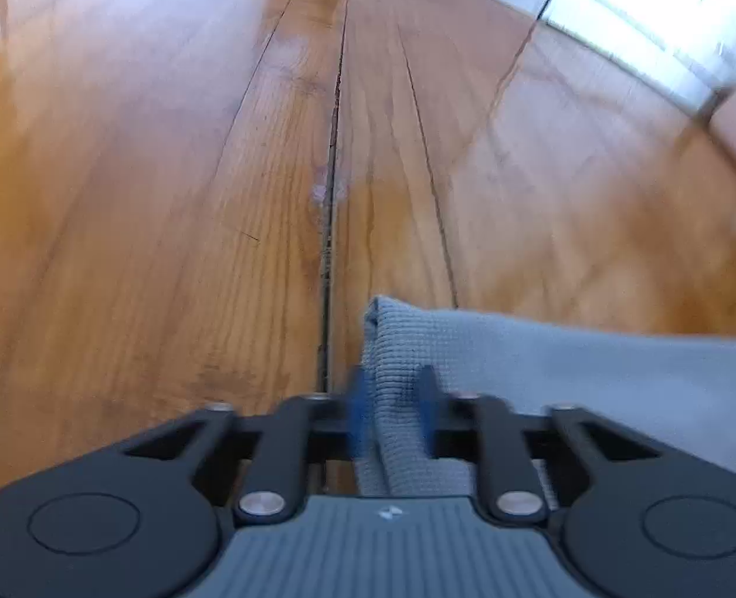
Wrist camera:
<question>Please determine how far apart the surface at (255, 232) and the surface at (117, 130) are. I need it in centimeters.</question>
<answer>12.4</answer>
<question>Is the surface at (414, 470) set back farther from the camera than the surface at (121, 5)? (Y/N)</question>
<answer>N</answer>
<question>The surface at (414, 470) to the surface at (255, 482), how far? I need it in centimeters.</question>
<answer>8.5</answer>
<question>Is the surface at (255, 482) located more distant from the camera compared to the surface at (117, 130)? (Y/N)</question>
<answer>N</answer>
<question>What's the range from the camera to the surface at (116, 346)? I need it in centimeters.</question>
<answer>16.3</answer>
